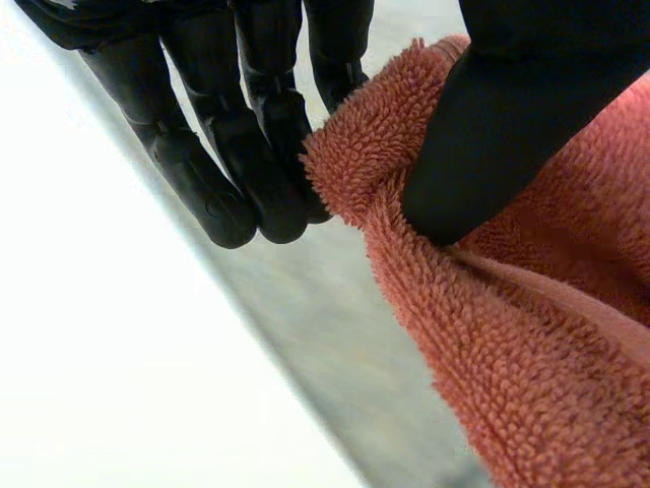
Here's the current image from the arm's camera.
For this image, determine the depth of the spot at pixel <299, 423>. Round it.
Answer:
53 cm
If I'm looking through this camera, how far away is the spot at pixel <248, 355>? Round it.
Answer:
53 cm
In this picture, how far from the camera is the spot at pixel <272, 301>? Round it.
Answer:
54 cm
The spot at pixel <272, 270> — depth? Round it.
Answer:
54 cm
